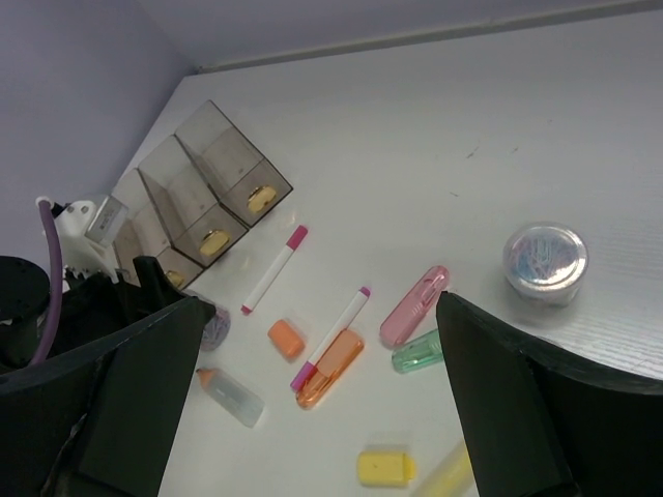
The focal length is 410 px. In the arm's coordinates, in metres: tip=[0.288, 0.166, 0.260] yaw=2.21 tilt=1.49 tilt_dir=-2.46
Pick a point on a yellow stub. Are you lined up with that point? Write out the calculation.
Yellow stub: at (378, 468)
Going straight down, the gripper lands at: (460, 426)
Error right in the image ≈ -0.065 m
Error up in the image ≈ -0.027 m
Image right, in the arm's axes = (cos(yaw), sin(yaw)) = (cos(2.21), sin(2.21)) = (-0.597, 0.803)
Image up, in the arm's axes = (-sin(yaw), cos(yaw)) = (-0.803, -0.597)
Move = error right × image right + error up × image up = -0.065 × (-0.597, 0.803) + (-0.027) × (-0.803, -0.597) = (0.060, -0.036) m
New position = tip + move = (0.288, 0.166) + (0.060, -0.036) = (0.348, 0.130) m
Length of the move = √(0.060² + (-0.036)²) = 0.070 m
Lined up (within 0.02 m)? 0.070 ≥ 0.02, so no
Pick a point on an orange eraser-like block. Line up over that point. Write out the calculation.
Orange eraser-like block: at (282, 333)
Going straight down, the gripper lands at: (460, 426)
Error right in the image ≈ -0.160 m
Error up in the image ≈ 0.102 m
Image right, in the arm's axes = (cos(yaw), sin(yaw)) = (cos(2.21), sin(2.21)) = (-0.597, 0.803)
Image up, in the arm's axes = (-sin(yaw), cos(yaw)) = (-0.803, -0.597)
Move = error right × image right + error up × image up = -0.160 × (-0.597, 0.803) + 0.102 × (-0.803, -0.597) = (0.014, -0.189) m
New position = tip + move = (0.288, 0.166) + (0.014, -0.189) = (0.302, -0.023) m
Length of the move = √(0.014² + (-0.189)²) = 0.190 m
Lined up already (within 0.02 m)? 0.190 ≥ 0.02, so no
